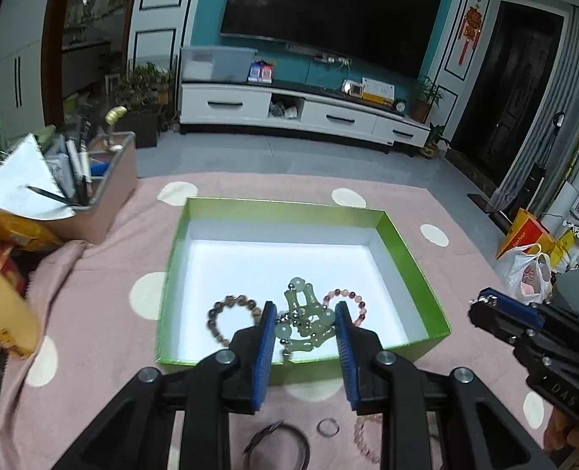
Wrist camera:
| sensor-to-pixel (x=304, y=199) distance (metres) | 0.5 |
| camera-to-pixel (x=368, y=121) distance (metres) | 1.8 |
| pixel (x=426, y=224) distance to camera (metres) | 0.5 |
| pixel (x=428, y=130) vs pixel (x=331, y=36) closest | pixel (x=331, y=36) |
| depth of pixel (x=305, y=44) (metres) | 1.5 |
| depth reading for pixel (x=165, y=99) (metres) | 1.5 |
